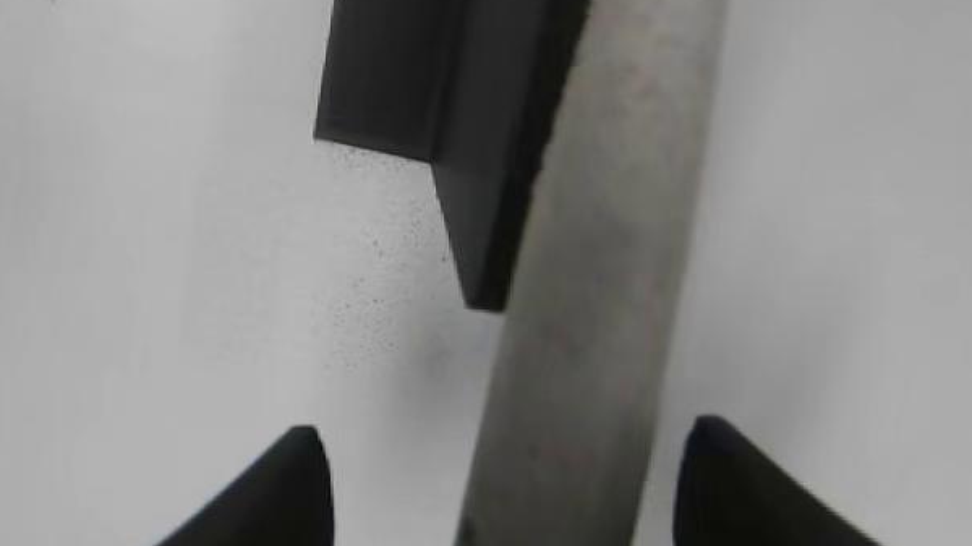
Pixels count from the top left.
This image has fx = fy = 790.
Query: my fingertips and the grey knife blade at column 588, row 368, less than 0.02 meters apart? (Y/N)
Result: N
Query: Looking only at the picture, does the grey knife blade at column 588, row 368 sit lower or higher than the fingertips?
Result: higher
